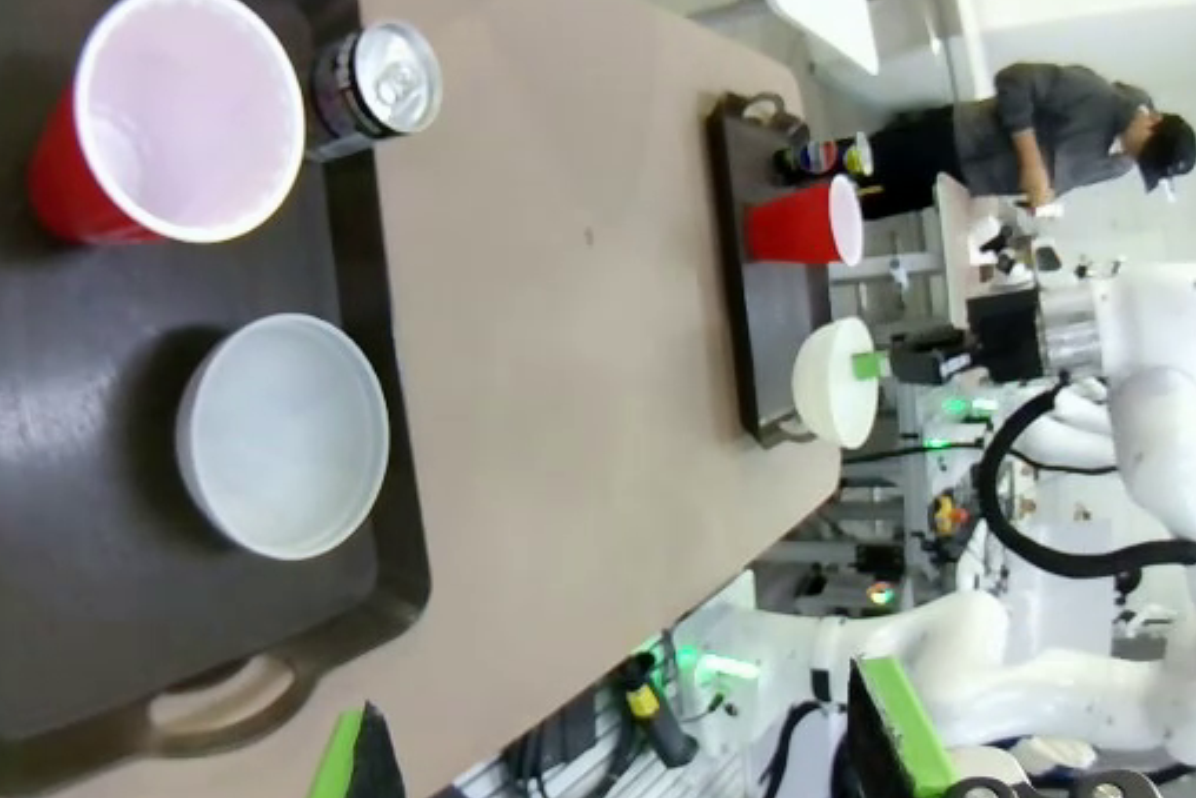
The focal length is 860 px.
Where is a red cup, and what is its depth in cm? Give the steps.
Pixel: (811, 227)
Edges: (802, 189), (806, 261)
Size in the image = √((806 - 802)² + (261 - 189)²) = 72 px
Physical size ≈ 8.1 cm
Depth = focal length · physical size / size in the image = 860 · 8.1 / 72 = 96.8 cm
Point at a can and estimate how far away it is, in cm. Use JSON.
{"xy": [377, 81], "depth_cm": 43.1}
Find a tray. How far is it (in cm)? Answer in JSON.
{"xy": [78, 594], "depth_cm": 32.9}
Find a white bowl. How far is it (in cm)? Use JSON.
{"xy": [283, 427], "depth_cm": 42.1}
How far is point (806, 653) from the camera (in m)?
1.045
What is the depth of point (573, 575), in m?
0.645
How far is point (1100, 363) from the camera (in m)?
0.649
